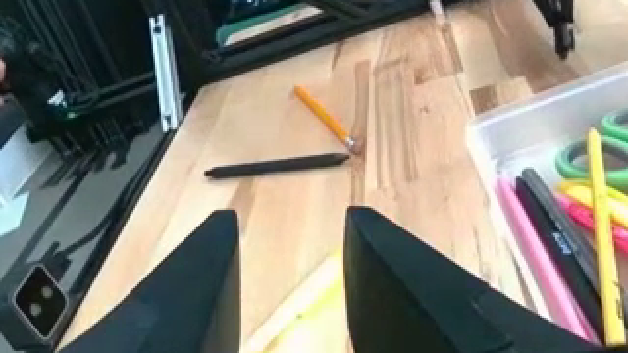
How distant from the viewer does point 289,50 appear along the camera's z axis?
30.86 inches

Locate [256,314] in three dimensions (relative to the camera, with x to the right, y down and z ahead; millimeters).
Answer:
(-37, 87, 407)

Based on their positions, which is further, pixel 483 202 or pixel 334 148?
pixel 334 148

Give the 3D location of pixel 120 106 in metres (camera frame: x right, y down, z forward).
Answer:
(-0.271, -0.097, 0.863)

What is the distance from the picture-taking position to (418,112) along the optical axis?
54.7cm

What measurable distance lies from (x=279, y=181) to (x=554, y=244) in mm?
241

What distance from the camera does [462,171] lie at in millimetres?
456

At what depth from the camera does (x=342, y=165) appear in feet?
1.711

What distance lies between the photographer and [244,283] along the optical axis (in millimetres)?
437

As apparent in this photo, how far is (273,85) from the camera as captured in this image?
2.371 ft

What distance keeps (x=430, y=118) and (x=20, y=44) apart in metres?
0.599

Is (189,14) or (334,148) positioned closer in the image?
(334,148)

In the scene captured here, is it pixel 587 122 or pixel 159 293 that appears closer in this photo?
pixel 159 293

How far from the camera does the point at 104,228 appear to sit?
57.4 cm

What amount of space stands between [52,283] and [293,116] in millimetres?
282

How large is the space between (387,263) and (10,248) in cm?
319.0

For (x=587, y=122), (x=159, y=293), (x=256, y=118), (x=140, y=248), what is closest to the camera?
(x=159, y=293)

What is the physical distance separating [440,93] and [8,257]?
276.9 centimetres

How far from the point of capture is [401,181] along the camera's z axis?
473 mm

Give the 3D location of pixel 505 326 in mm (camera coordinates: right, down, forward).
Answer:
(19, 15, 68)

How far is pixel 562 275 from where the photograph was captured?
337mm

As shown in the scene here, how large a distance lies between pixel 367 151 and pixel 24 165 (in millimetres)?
3414

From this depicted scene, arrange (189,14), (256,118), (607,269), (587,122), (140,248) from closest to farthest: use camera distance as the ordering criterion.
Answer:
(607,269) < (587,122) < (140,248) < (256,118) < (189,14)
